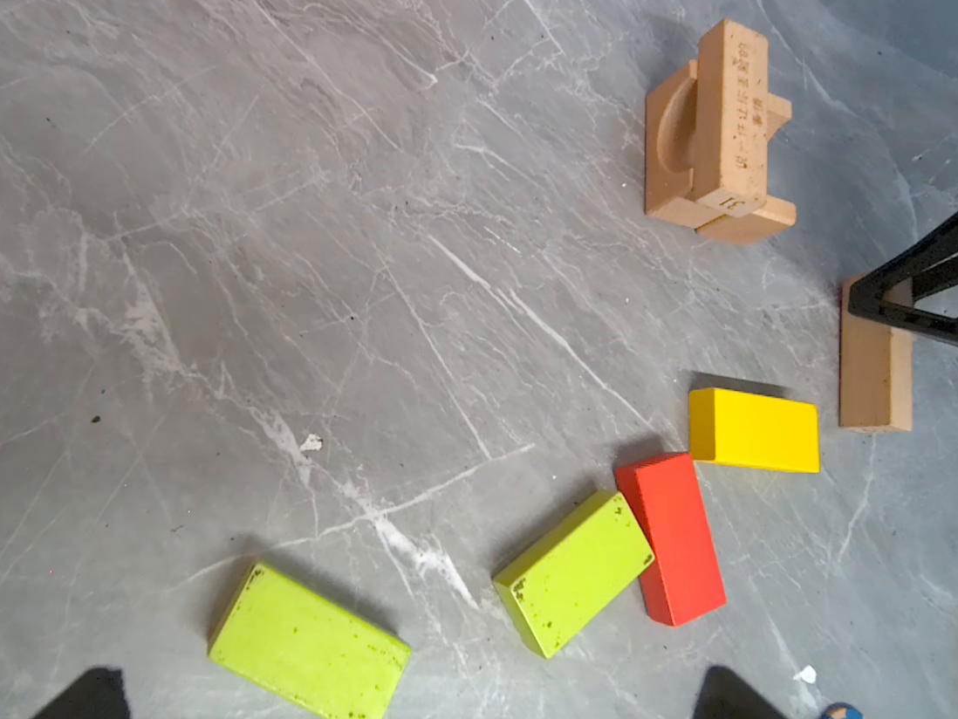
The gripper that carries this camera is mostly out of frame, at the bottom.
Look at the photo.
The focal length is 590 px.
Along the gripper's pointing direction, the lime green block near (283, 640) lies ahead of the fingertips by 7.0 cm.
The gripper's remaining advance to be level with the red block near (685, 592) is 11.1 cm.
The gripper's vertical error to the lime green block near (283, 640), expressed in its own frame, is 7.0 cm down.
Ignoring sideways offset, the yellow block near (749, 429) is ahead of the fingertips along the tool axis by 15.7 cm.
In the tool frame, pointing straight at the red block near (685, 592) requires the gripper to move down.
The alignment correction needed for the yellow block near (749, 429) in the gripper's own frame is 15.2 cm right and 5.2 cm down.
